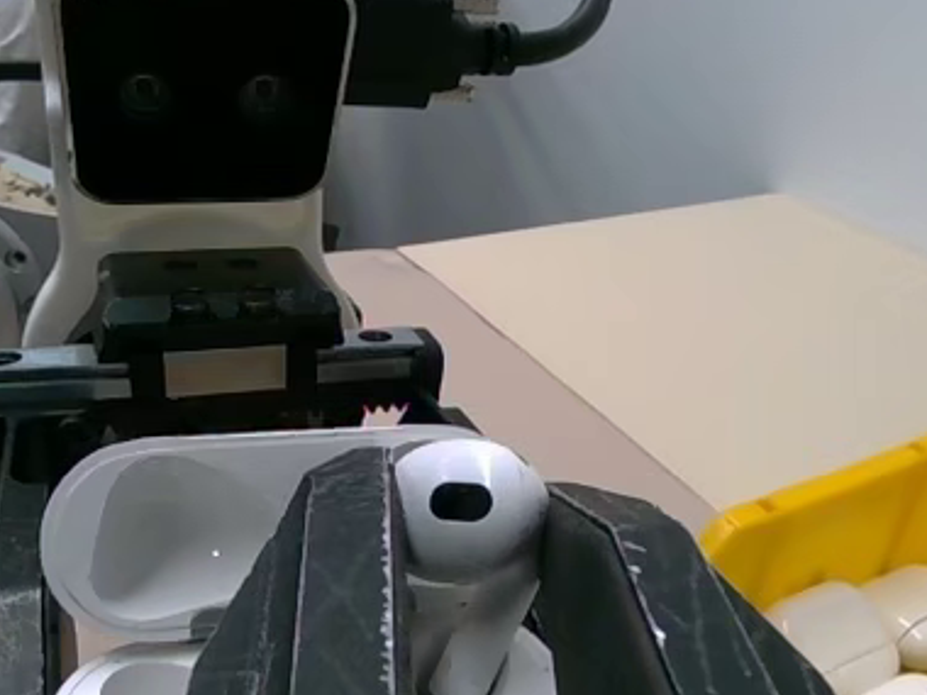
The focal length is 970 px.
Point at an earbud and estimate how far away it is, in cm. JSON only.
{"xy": [474, 503], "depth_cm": 9.4}
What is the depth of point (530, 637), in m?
0.110
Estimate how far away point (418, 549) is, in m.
0.091
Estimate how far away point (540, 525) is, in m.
0.093
